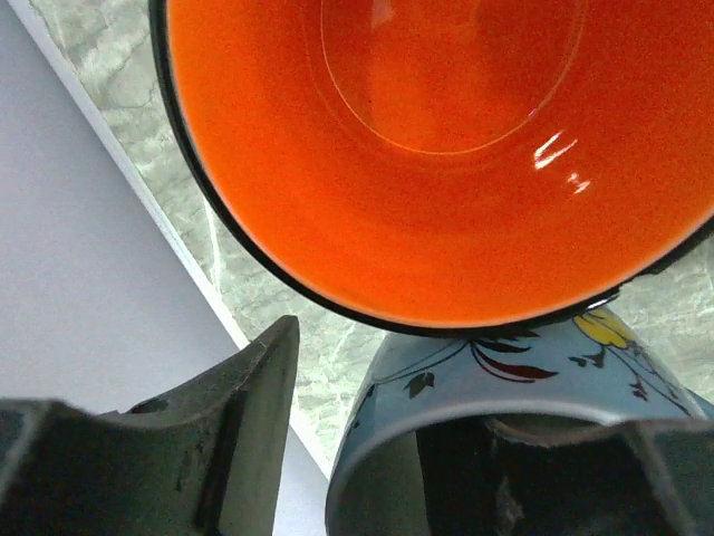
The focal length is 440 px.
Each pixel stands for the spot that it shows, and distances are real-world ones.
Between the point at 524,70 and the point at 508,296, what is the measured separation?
78mm

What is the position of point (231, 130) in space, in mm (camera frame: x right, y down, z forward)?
(-22, -25, 78)

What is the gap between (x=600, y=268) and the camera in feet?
0.25

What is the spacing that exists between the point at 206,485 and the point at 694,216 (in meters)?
0.09

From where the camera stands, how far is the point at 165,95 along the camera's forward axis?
0.07 metres

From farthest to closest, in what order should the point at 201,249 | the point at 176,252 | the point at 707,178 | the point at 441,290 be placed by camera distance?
the point at 176,252
the point at 201,249
the point at 441,290
the point at 707,178

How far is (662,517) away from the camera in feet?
0.11

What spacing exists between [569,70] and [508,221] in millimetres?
54

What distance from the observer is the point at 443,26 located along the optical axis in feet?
0.41

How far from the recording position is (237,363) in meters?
0.10

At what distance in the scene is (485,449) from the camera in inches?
2.48

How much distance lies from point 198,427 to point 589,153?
0.318 feet

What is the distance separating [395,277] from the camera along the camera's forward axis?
3.58 inches

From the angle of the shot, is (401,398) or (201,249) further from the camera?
(201,249)

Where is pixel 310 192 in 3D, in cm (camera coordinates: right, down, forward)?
(-1.0, -1.7, 9.4)

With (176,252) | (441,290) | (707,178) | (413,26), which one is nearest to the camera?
(707,178)

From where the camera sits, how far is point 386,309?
0.08 m

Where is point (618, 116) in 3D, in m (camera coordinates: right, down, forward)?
(0.057, -0.033, 0.094)

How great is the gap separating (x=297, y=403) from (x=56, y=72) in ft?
0.61

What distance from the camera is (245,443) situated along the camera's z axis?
81 millimetres

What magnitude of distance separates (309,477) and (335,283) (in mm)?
241

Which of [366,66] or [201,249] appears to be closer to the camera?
[366,66]

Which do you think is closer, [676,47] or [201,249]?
[676,47]
